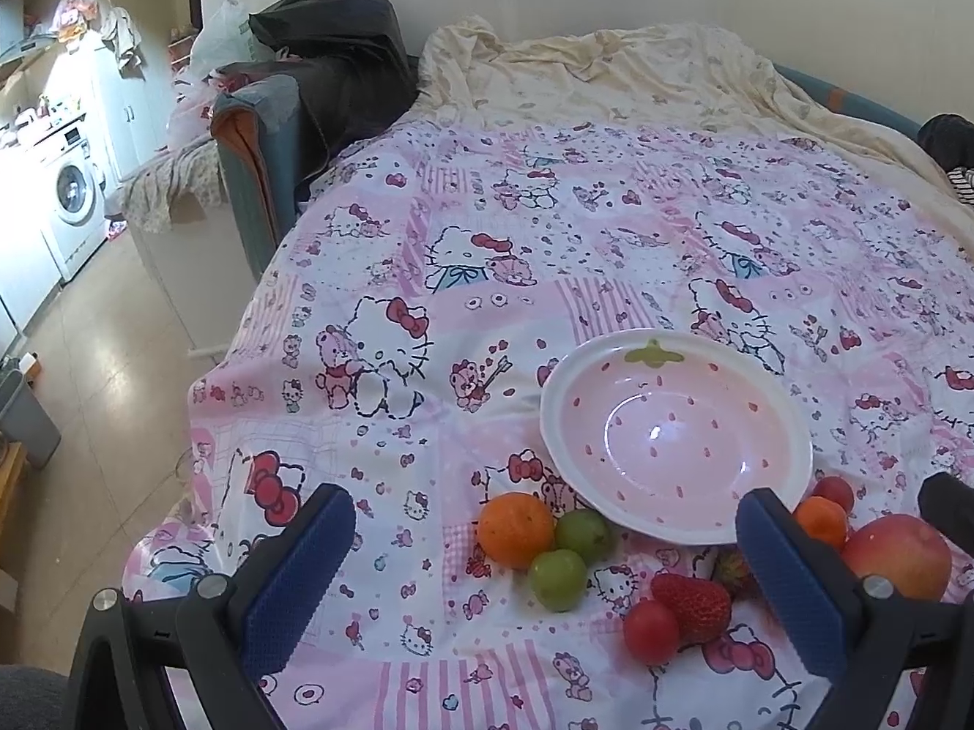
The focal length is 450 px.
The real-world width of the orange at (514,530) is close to 4.2 cm.
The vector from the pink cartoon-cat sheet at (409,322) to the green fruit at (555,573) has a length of 24.8 cm.
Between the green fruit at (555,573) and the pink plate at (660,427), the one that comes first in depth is the green fruit.
